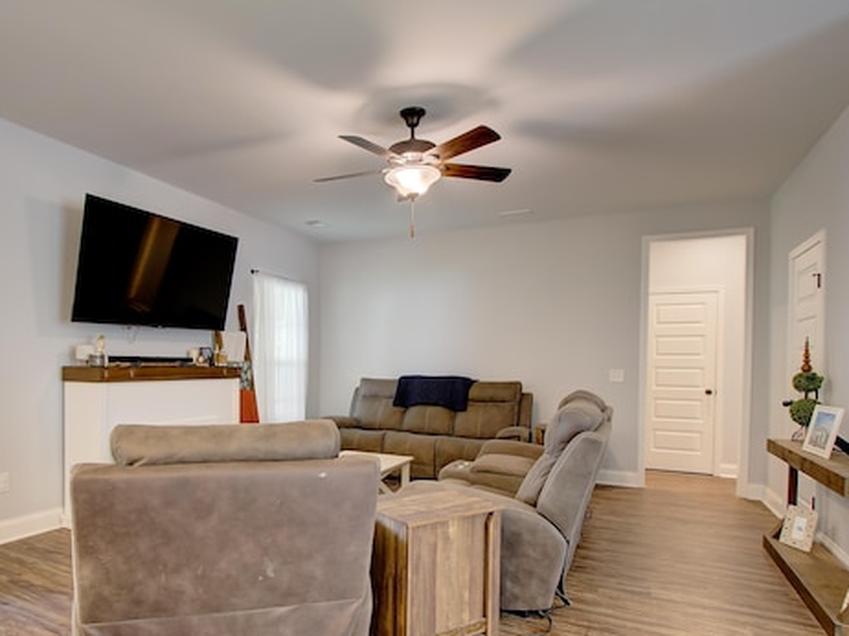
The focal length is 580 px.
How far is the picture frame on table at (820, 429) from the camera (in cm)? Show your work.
Endpoints: (830, 406), (815, 456)
Real size: about 27.4 cm
Size in pixels = sqrt((830 - 815)^2 + (456 - 406)^2) = 52 px
Distance = focal length * real size / size in pixels = 580 * 27.4 / 52 = 305.6 cm
